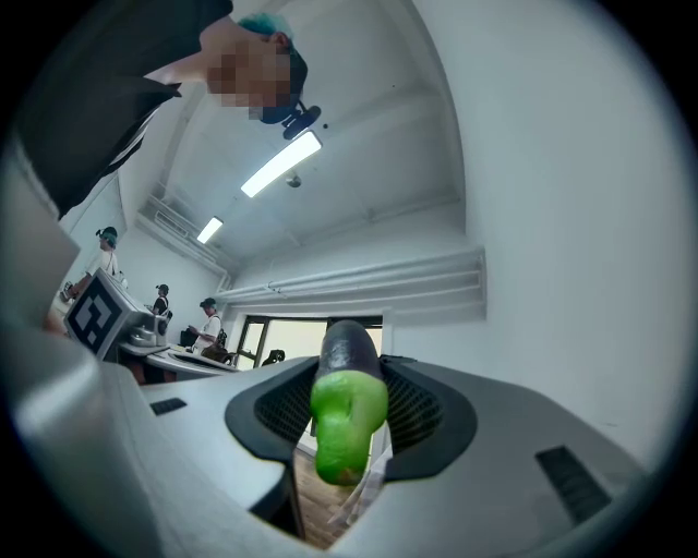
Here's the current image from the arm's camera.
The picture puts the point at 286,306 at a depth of 2.75 m.
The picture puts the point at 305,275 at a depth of 2.65 m.
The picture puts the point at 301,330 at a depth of 2.74 m.
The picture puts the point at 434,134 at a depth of 1.41 m.
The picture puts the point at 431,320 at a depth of 1.53 m.
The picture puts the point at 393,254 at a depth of 2.01 m.
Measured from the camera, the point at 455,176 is 1.69 m away.
